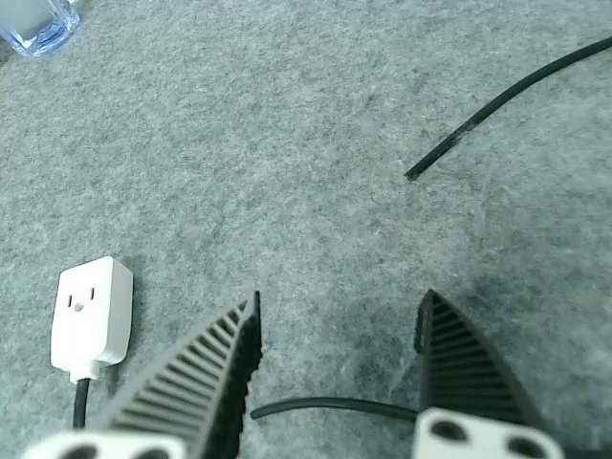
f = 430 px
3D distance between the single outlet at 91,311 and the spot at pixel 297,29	183 mm
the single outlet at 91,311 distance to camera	176 mm
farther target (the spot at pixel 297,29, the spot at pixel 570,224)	the spot at pixel 297,29
